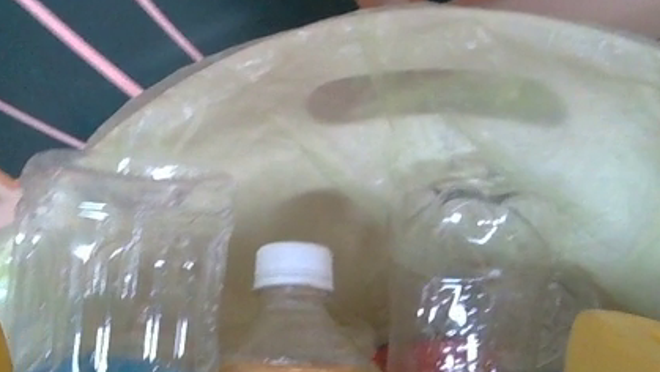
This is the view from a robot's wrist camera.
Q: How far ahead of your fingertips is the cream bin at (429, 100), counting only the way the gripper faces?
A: around 13 cm
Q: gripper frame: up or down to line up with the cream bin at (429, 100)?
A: down
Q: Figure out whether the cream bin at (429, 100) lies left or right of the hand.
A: right
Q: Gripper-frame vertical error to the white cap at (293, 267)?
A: down: 8 cm
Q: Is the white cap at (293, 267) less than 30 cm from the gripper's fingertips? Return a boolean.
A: true
